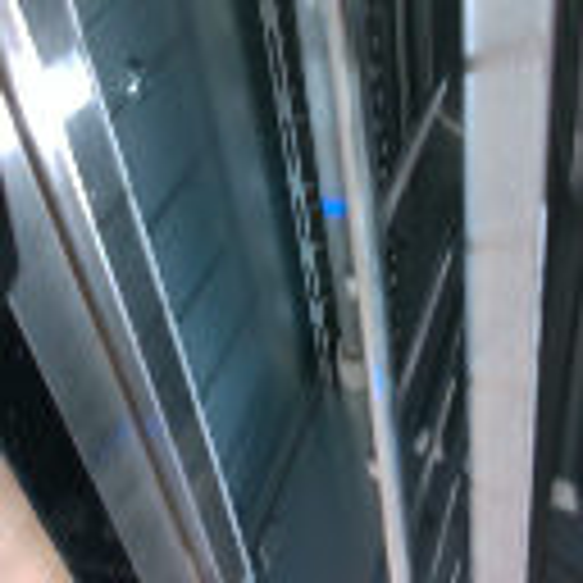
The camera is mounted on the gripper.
the spot at 334,330 depth estimate (centimeters)	23
the spot at 366,480 depth from viewpoint (centimeters)	21
the spot at 302,526 depth (centimeters)	20
the spot at 352,389 z distance from camera (centimeters)	23
depth reading for the spot at 311,475 (centimeters)	21
depth to the spot at 311,412 (centimeters)	23
the spot at 330,489 depth value (centimeters)	21
